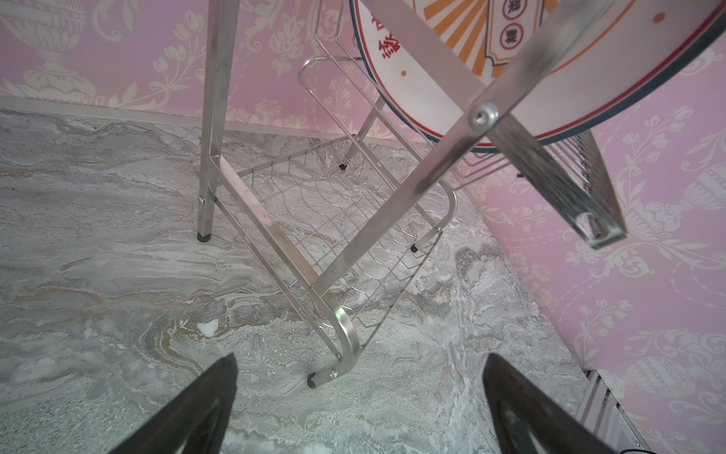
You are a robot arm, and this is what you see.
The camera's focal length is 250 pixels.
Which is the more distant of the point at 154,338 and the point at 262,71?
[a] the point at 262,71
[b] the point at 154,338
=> [a] the point at 262,71
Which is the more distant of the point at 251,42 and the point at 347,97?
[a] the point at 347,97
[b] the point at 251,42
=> [a] the point at 347,97
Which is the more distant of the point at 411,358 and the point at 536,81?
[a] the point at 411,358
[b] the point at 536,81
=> [a] the point at 411,358
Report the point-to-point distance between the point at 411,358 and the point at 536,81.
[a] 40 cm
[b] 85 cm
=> [a] 40 cm
